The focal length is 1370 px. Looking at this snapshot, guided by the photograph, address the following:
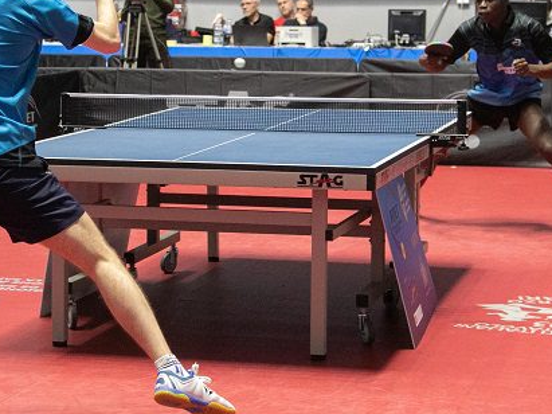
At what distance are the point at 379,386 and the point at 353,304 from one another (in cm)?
172

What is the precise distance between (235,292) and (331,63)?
23.6 feet

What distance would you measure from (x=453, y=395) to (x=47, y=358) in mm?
1989

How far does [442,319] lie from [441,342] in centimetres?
53

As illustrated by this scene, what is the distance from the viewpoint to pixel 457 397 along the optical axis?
19.8 ft

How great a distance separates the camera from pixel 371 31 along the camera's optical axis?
18.8m

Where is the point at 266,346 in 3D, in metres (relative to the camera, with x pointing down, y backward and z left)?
(0.69, -6.90, 0.05)

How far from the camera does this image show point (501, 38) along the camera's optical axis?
992 centimetres

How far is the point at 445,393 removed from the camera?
6.09m

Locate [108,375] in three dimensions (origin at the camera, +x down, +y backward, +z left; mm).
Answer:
(780, -6387, 778)

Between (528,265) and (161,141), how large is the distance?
285cm

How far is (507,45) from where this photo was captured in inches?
390

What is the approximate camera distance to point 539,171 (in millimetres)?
13692

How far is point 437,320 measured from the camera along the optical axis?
7.50 meters

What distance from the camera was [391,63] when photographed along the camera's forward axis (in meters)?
14.4

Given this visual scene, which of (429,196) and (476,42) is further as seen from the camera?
(429,196)

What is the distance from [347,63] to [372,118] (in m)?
6.22

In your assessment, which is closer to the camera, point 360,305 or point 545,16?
point 360,305

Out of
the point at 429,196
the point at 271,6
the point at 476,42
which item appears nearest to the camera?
the point at 476,42

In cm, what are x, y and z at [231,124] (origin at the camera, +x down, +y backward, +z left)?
(-52, -861, 28)

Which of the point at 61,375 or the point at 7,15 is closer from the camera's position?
the point at 7,15

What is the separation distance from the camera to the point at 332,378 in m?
6.32

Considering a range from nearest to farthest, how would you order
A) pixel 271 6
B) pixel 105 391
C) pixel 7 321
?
pixel 105 391 → pixel 7 321 → pixel 271 6
